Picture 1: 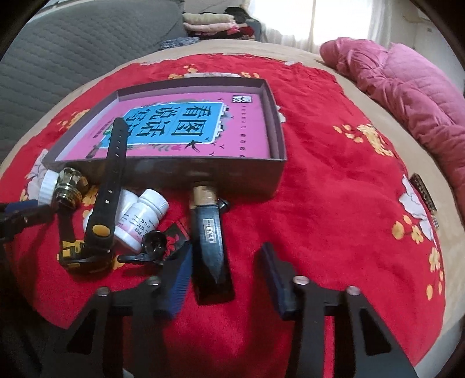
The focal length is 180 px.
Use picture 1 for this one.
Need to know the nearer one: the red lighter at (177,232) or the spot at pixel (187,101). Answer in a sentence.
From the camera's viewpoint, the closer of the red lighter at (177,232) and the spot at pixel (187,101) is the red lighter at (177,232).
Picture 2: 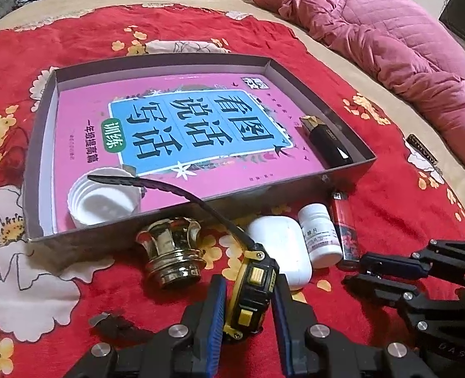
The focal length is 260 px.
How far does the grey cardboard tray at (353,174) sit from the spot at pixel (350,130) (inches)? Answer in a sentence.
The actual distance between the spot at pixel (350,130) and the grey cardboard tray at (353,174) is close to 2.5 inches.
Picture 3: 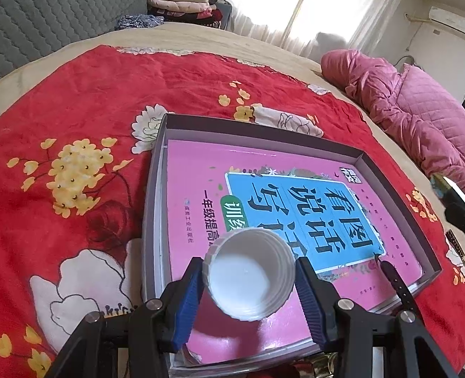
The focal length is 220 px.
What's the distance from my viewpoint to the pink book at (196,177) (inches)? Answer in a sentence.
The camera sees the pink book at (196,177) at a depth of 7.9 inches.
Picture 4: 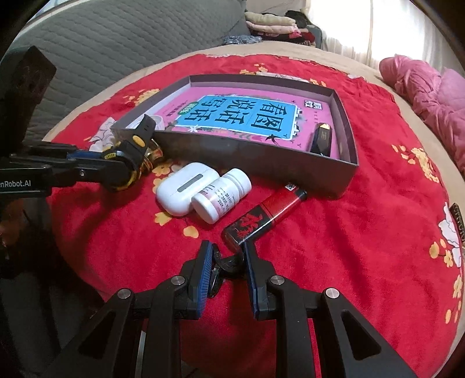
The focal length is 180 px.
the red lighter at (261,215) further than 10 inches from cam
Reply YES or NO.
NO
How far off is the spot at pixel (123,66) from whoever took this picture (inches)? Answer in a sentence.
The spot at pixel (123,66) lies at roughly 21.9 inches from the camera.
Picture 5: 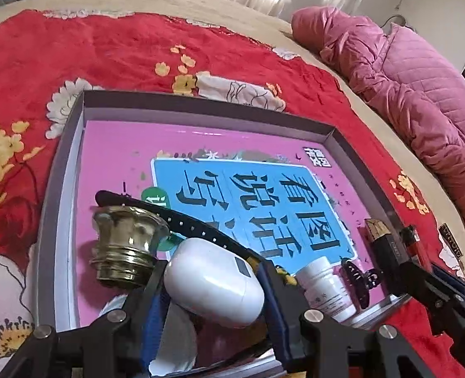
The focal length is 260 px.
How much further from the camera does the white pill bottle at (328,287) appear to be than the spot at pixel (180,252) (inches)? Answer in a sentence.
Behind the spot at pixel (180,252), at a greater camera distance, sits the white pill bottle at (328,287), by 1.9 inches.
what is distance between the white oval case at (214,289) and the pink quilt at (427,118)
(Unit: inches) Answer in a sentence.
The white oval case at (214,289) and the pink quilt at (427,118) sit about 32.2 inches from each other.
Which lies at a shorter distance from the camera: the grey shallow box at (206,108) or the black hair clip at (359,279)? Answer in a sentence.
Between the grey shallow box at (206,108) and the black hair clip at (359,279), the one more in the foreground is the black hair clip.
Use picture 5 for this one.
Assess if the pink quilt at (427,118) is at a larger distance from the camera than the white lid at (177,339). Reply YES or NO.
YES
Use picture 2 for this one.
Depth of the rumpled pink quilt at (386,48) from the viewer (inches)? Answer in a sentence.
The range from the camera to the rumpled pink quilt at (386,48) is 23.9 inches.
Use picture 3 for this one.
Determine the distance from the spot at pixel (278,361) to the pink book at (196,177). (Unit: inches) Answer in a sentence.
The distance of the spot at pixel (278,361) from the pink book at (196,177) is about 6.4 inches.
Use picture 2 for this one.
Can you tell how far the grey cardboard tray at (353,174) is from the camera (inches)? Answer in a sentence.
The distance between the camera and the grey cardboard tray at (353,174) comes out to 9.2 inches.
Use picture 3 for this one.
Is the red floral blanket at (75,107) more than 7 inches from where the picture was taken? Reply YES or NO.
YES
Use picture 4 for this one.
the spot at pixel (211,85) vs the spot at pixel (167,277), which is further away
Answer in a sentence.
Between the spot at pixel (211,85) and the spot at pixel (167,277), the object deeper in the scene is the spot at pixel (211,85).
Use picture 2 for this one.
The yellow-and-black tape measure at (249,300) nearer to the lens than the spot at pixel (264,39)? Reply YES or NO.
YES
